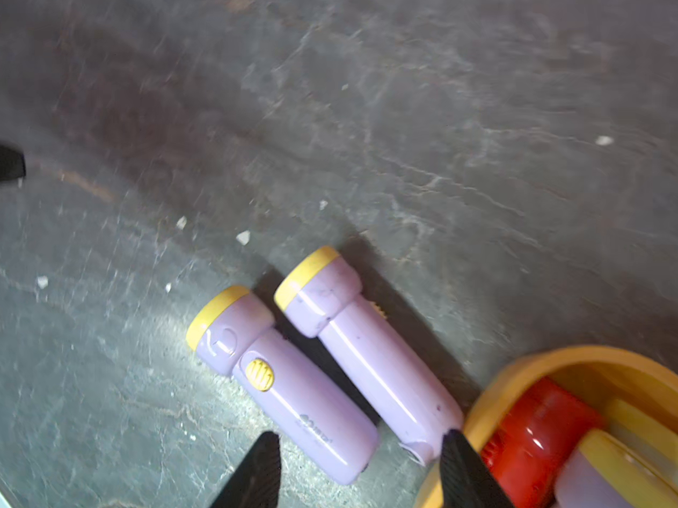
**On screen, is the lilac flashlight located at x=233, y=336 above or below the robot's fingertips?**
In the shot, the lilac flashlight located at x=233, y=336 is above the robot's fingertips.

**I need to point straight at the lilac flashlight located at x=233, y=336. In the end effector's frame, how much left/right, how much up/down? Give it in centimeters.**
It's 6.8 centimeters left and 4.0 centimeters down.

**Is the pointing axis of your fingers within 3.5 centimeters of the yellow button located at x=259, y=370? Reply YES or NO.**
NO

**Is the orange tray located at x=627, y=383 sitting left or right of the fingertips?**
Right, no doubt.

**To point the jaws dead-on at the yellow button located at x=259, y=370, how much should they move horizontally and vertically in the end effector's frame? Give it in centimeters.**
It's 5.4 centimeters left and 5.5 centimeters down in the gripper's frame.

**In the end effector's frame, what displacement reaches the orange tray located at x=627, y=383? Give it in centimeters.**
In the end effector's own frame, reaching the orange tray located at x=627, y=383 takes a move of 12.7 centimeters right, 4.0 centimeters down and 6.5 centimeters forward.

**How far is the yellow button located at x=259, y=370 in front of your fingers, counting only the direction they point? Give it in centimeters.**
Something like 8.7 centimeters.

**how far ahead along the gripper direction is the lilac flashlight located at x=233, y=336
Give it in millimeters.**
I'd say 95 millimeters.

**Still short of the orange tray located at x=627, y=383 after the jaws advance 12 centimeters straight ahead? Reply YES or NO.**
NO

